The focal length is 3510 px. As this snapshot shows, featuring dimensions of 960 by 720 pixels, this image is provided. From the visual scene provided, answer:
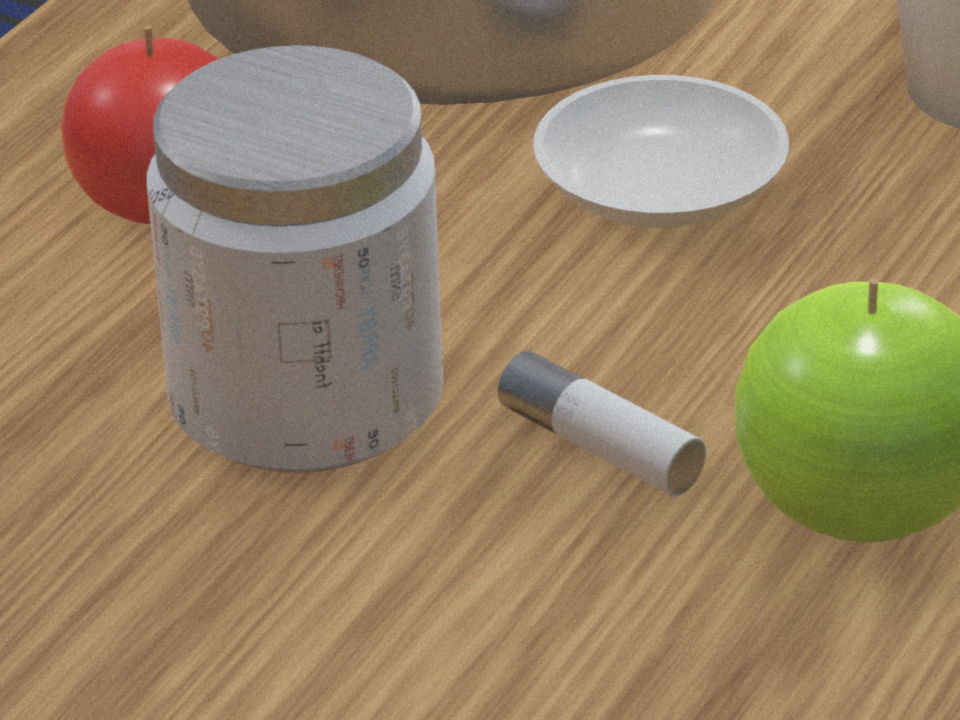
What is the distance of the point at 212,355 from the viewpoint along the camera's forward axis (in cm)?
99.0

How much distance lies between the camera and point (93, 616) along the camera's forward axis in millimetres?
964

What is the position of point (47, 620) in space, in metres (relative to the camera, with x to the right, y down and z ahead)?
(-0.119, 0.072, 0.963)

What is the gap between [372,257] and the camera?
3.185 ft

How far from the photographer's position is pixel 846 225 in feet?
3.638

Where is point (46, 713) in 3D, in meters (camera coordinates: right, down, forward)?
(-0.115, 0.094, 0.932)

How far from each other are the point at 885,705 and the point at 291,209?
209 mm

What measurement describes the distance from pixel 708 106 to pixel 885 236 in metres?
0.080

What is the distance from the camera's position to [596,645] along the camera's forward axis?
3.112 ft

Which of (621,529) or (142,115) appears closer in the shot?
(621,529)

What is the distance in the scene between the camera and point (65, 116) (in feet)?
3.615

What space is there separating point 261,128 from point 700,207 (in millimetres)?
171

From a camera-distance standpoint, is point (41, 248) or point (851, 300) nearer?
point (851, 300)

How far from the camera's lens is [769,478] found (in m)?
0.959

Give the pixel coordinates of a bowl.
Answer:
[661, 149]

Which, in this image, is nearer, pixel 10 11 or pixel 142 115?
pixel 142 115

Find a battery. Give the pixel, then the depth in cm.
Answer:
[602,423], 100.3 cm

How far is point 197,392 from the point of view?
1.004 metres

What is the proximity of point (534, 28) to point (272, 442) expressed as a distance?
22.2 cm
